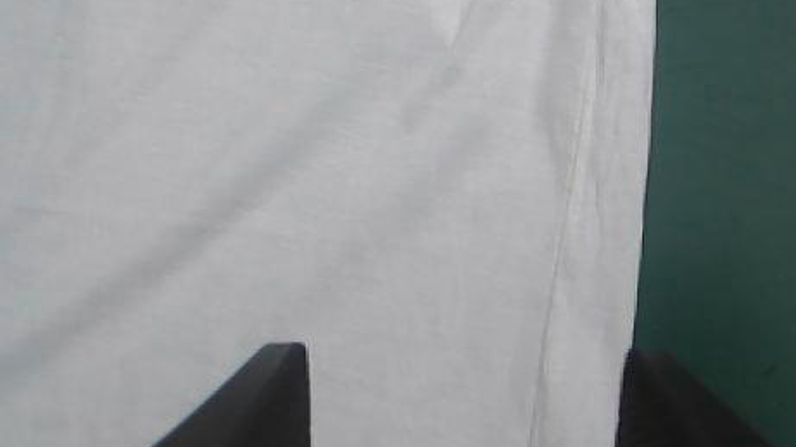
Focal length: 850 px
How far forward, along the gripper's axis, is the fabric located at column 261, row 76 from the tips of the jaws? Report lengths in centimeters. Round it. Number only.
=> 22
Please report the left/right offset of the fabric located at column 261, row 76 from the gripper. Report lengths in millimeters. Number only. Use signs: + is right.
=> -76
